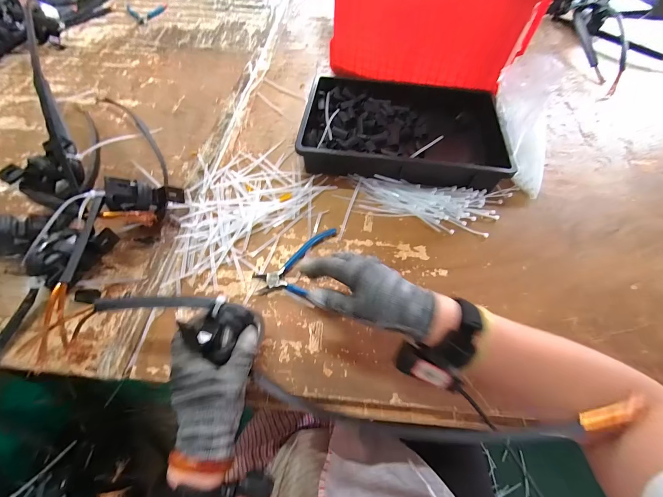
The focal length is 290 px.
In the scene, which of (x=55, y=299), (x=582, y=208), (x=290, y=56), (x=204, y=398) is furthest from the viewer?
(x=290, y=56)

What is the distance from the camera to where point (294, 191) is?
51.7 centimetres

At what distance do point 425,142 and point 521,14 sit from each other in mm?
236

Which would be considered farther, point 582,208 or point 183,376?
point 582,208

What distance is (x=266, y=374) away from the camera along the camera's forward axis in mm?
365

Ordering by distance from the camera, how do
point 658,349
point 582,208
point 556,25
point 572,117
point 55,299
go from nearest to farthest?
point 55,299 < point 658,349 < point 582,208 < point 572,117 < point 556,25

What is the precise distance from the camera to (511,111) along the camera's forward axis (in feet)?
1.75

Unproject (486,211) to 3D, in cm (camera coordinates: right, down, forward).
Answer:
(26.6, -6.3, 50.7)

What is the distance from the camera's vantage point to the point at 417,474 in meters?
0.42

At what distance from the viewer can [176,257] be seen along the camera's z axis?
44.1 cm

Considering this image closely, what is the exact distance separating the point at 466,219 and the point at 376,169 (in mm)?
177

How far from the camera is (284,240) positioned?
18.52 inches

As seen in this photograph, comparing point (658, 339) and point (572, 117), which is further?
point (572, 117)

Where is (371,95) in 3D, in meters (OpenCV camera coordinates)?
(0.086, -0.326, 0.627)

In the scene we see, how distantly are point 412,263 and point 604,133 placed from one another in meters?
0.57

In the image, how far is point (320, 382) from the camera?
361mm

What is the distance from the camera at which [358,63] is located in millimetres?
684

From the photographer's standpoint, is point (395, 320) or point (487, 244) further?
point (487, 244)

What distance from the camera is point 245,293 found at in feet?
1.38

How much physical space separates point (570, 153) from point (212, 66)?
832 mm

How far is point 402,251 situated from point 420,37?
1.498 ft

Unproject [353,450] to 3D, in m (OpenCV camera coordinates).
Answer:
(0.034, 0.316, 0.462)

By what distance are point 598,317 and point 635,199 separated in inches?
11.25
